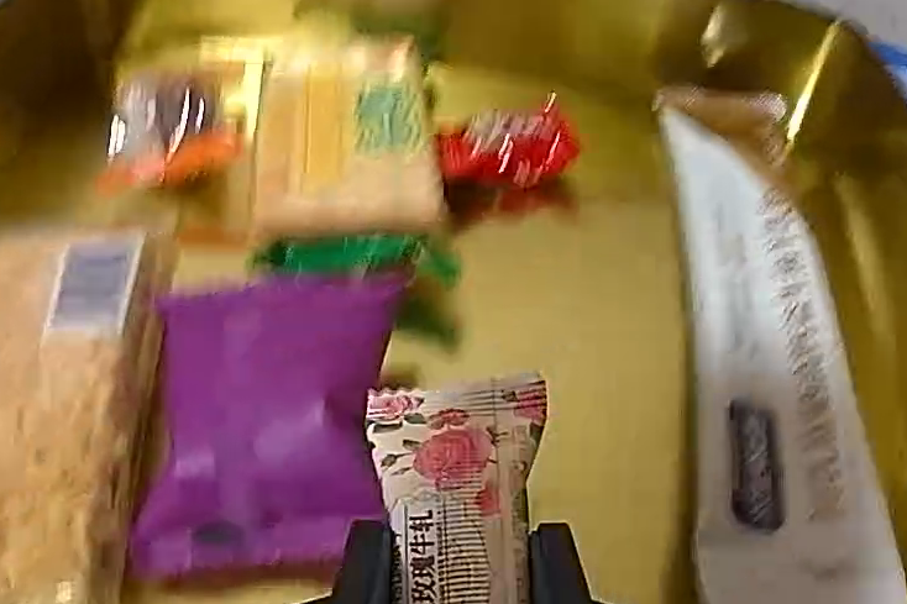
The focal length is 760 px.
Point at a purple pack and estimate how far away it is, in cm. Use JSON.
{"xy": [265, 381], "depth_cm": 13.6}
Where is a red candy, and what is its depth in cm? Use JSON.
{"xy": [506, 147], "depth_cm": 20.7}
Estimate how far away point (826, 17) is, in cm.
21.0
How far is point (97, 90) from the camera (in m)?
0.240
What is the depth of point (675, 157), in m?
0.209
